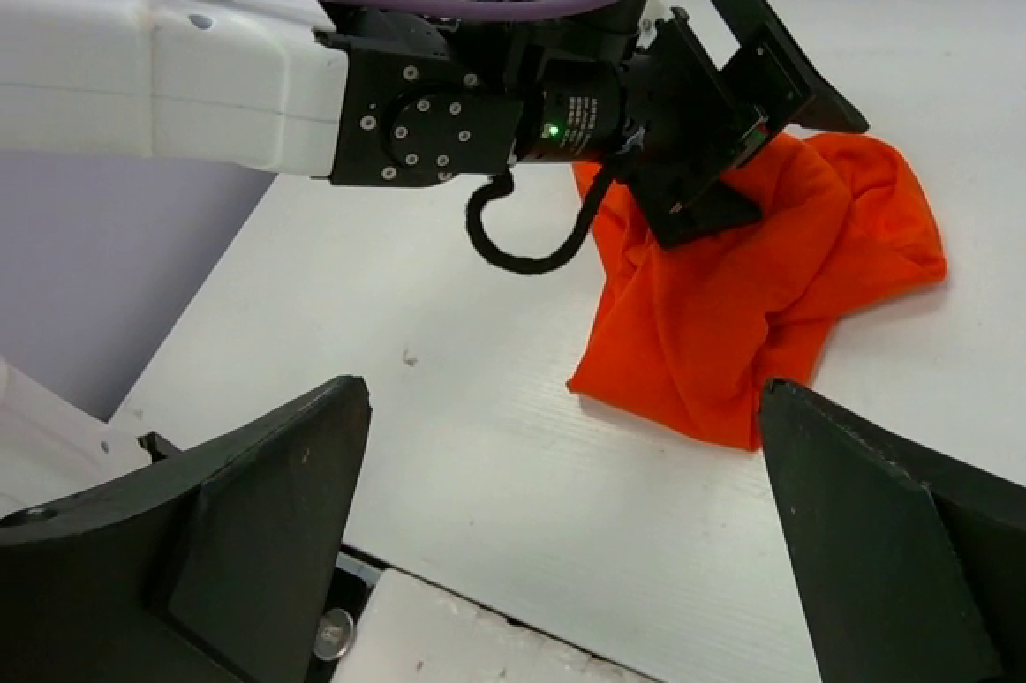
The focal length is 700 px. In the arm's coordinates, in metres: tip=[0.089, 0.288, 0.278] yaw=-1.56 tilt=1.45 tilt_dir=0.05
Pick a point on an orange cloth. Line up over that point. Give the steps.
Orange cloth: pixel (703, 318)
Spot straight below the gripper: (741, 610)
Gap right in the image ≈ 0.005 m, after correcting for the viewing angle (in raw pixels, the point is left of the landing spot)
Gap up in the image ≈ 0.164 m
Image right, in the arm's axes = (cos(yaw), sin(yaw)) = (cos(-1.56), sin(-1.56)) = (0.011, -1.000)
Image up, in the arm's axes = (-sin(yaw), cos(yaw)) = (1.000, 0.011)
Move = gap right · image right + gap up · image up = 0.005 · (0.011, -1.000) + 0.164 · (1.000, 0.011) = (0.164, -0.003) m
Target = tip + move = (0.089, 0.288) + (0.164, -0.003) = (0.253, 0.285) m
Length of the move = √(0.164² + (-0.003)²) = 0.164 m
Lined up already (within 0.02 m)? 0.164 ≥ 0.02, so no
